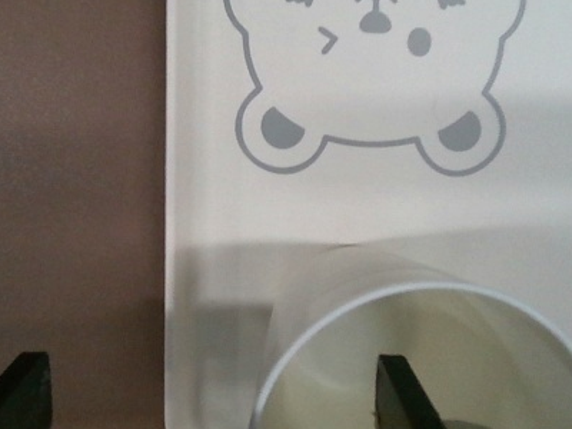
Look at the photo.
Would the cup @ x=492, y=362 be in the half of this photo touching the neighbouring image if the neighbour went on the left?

no

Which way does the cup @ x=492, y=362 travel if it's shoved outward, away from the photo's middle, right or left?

right

